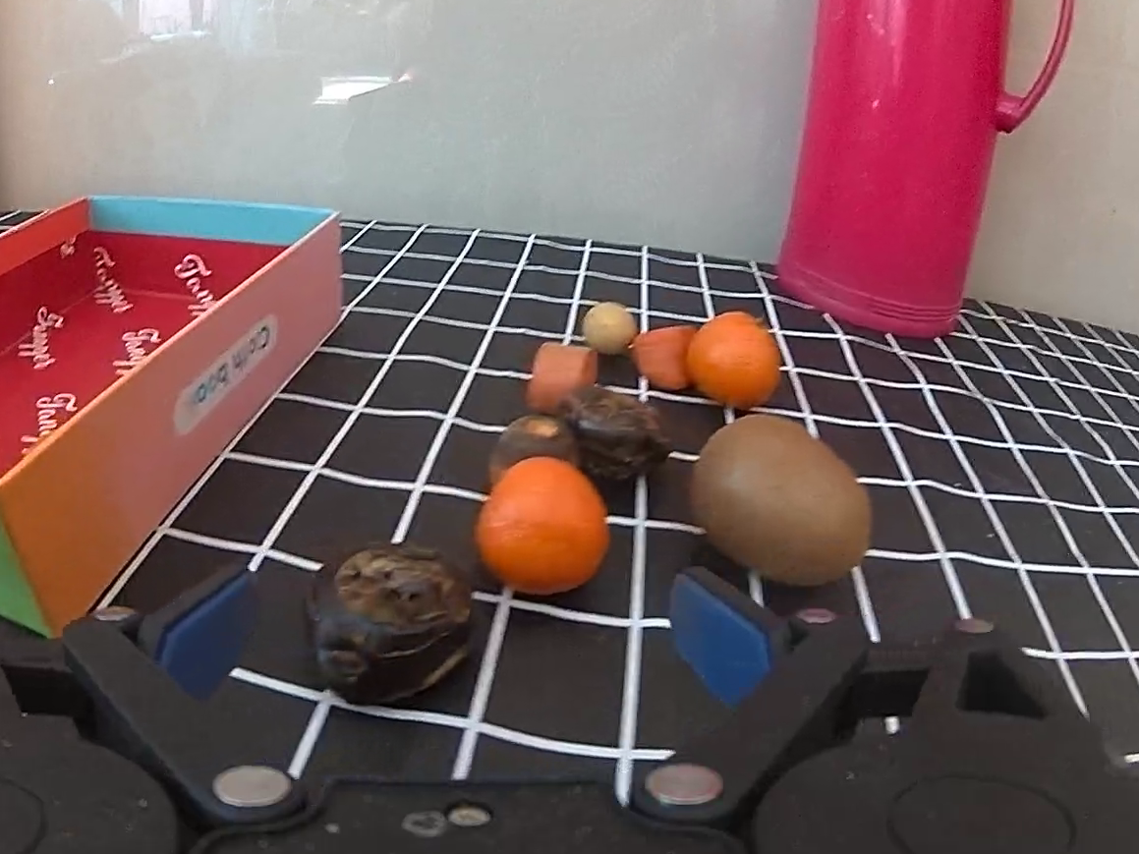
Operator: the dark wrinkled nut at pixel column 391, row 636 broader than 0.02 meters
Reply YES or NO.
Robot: YES
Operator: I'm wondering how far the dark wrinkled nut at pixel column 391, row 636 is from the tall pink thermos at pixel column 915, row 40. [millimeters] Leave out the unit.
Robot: 415
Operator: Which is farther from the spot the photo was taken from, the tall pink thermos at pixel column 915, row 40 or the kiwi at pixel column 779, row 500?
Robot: tall pink thermos
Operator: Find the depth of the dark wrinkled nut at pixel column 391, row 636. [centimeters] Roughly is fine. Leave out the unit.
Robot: 17
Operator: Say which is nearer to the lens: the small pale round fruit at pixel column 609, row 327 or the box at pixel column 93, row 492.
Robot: box
